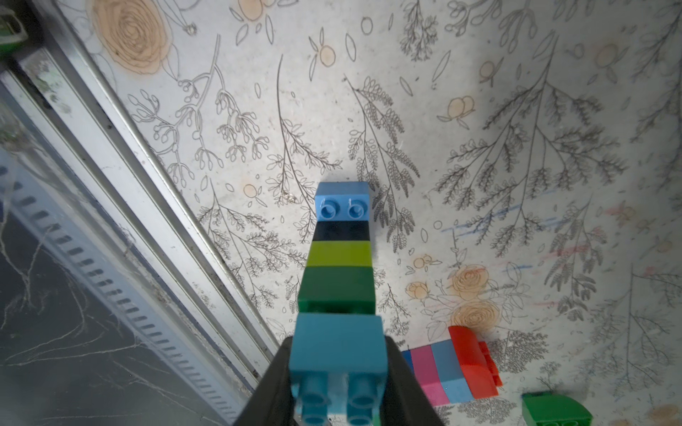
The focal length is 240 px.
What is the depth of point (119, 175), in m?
0.162
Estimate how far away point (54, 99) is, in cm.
14.1
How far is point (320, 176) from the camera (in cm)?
15.4
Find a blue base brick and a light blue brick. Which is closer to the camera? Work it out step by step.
Blue base brick: at (323, 369), depth ≈ 6.9 cm
Light blue brick: at (342, 198), depth ≈ 13.3 cm
Compare the depths: 6.9 < 13.3
Closer to the camera: blue base brick
